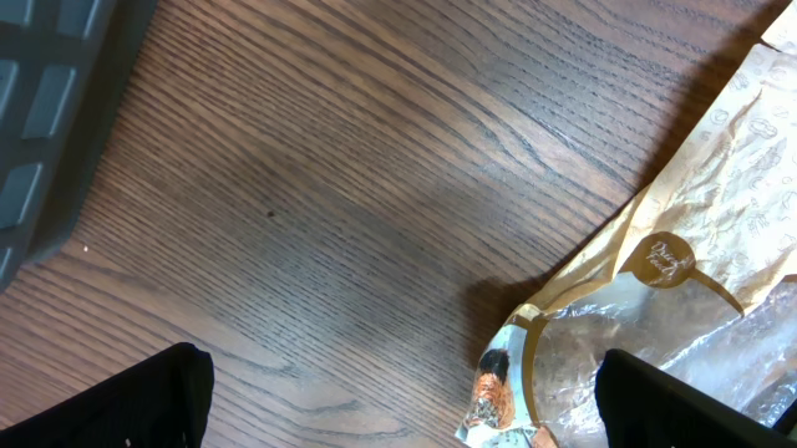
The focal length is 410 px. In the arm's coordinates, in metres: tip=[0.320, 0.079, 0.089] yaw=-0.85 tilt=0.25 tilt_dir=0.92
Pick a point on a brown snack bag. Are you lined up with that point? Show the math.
Brown snack bag: pixel (670, 293)
Going straight down, the gripper lands at: (409, 252)
Offset right in the image ≈ 0.105 m
Offset up in the image ≈ -0.007 m
Image right, in the arm's axes = (cos(yaw), sin(yaw)) = (cos(-0.85), sin(-0.85)) = (0.660, -0.751)
Image up, in the arm's axes = (-sin(yaw), cos(yaw)) = (0.751, 0.660)
Move = offset right * image right + offset up * image up = 0.105 * (0.660, -0.751) + (-0.007) * (0.751, 0.660) = (0.064, -0.083) m
Goal = tip + move = (0.320, 0.079) + (0.064, -0.083) = (0.384, -0.004) m
Length of the move = sqrt(0.064^2 + (-0.083)^2) = 0.105 m
Lined up (within 0.02 m)? 0.105 >= 0.02, so no
